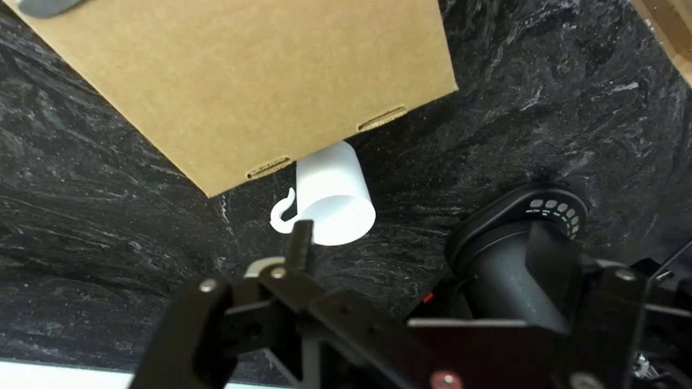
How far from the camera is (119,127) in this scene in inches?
13.93

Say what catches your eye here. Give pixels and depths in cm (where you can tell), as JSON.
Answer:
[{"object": "knife", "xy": [48, 5]}, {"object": "white mug", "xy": [334, 189], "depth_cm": 33.1}]

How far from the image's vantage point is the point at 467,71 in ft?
1.209

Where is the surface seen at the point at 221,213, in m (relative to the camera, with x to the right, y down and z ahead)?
(-0.144, 0.021, 0.449)

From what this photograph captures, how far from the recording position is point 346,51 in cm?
25.1

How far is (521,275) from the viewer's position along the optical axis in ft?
1.533

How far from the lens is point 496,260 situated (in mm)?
489

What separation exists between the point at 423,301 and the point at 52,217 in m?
0.529

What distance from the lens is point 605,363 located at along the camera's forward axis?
0.243 feet

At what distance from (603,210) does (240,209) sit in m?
0.497

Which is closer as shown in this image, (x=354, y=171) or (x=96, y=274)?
(x=354, y=171)

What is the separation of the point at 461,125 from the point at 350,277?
286 mm

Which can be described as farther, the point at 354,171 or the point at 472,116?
the point at 472,116

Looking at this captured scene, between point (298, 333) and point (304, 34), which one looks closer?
point (298, 333)

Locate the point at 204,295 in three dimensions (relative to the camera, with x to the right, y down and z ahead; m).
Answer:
(-0.037, 0.026, 0.103)

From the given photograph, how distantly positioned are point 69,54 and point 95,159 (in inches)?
6.81

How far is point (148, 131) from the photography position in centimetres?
27.0

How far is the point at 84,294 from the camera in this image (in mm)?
525
